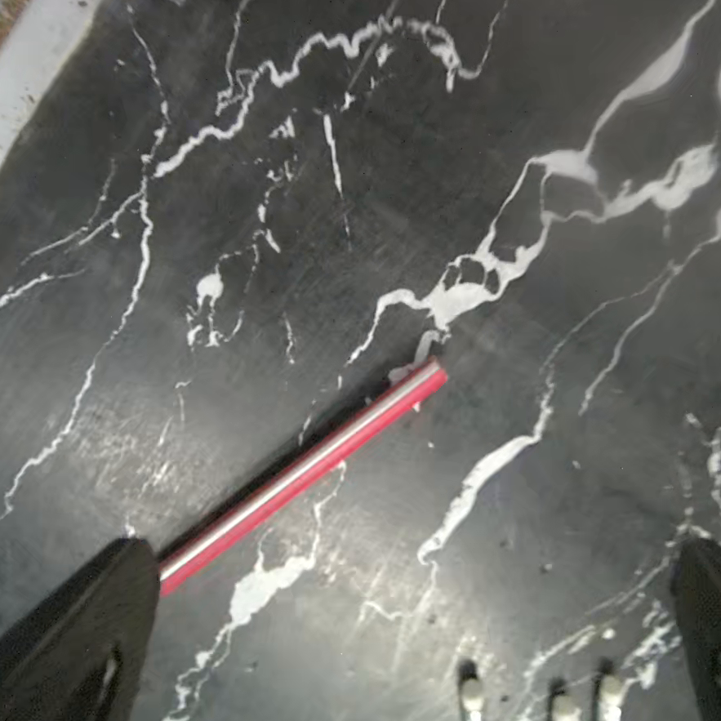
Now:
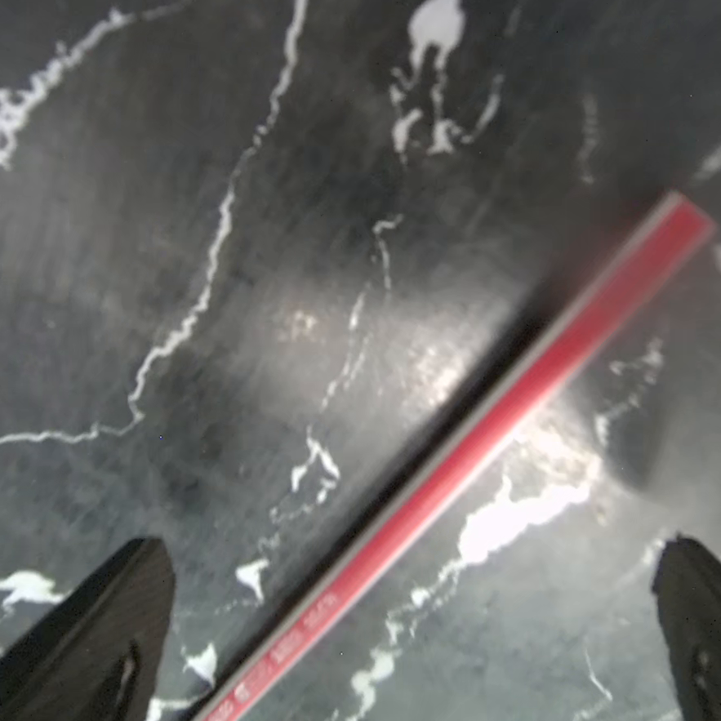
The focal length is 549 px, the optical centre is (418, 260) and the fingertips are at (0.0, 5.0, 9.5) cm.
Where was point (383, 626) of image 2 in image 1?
[174, 691]
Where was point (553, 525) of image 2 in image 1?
[294, 589]
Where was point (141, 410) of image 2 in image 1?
[12, 504]
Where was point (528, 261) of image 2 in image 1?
[264, 406]
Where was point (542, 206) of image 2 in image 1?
[269, 376]
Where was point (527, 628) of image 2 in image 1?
[285, 686]
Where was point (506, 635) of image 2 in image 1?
[270, 695]
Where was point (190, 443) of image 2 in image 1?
[43, 530]
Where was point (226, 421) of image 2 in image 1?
[71, 513]
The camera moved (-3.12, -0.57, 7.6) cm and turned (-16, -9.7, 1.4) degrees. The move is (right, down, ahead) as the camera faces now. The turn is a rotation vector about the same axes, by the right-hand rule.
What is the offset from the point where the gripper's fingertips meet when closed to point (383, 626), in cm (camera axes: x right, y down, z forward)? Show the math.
Same point in image 1: (174, 691)
Lens distortion: small
Without the rotation = (174, 691) rotated by (16, 9.7, -1.4) degrees = (312, 472)
Parallax in y = 472 - 626 = -154 px
Pixels from centre = 472 - 260 = 212 px
Depth = (focal length × move down - pixels from centre × move ahead) / parallax = (549 × (-0.57) - 212 × 7.6) / (-154) = (-312.93 - 1611.2) / (-154) = -1924.13 / (-154) = 12.5 cm
Right of the camera ≈ -0.8 cm
Down from the camera ≈ 7.8 cm
Offset = (right, down, depth) - fingertips = (-0.8, 7.8, 12.5) - (0.0, 5.0, 9.5) = (-0.8, 2.8, 3.0) cm
Between the fingers? no
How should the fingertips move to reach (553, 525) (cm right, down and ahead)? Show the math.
Same point in image 1: (294, 589)
Lens distortion: small
Without the rotation = (294, 589) rotated by (16, 9.7, -1.4) degrees = (403, 403)
Parallax in x = 403 - 553 = -150 px
Pixels from centre = 403 - 418 = -15 px
Depth = (focal length × move right - pixels from centre × move ahead) / parallax = (549 × (-3.12) - (-15) × 7.6) / (-150) = (-1712.88 - (-114)) / (-150) = -1598.88 / (-150) = 10.7 cm
Right of the camera ≈ 2.6 cm
Down from the camera ≈ 4.9 cm
Offset = (right, down, depth) - fingertips = (2.6, 4.9, 10.7) - (0.0, 5.0, 9.5) = (2.6, -0.1, 1.2) cm
Between the fingers? maybe
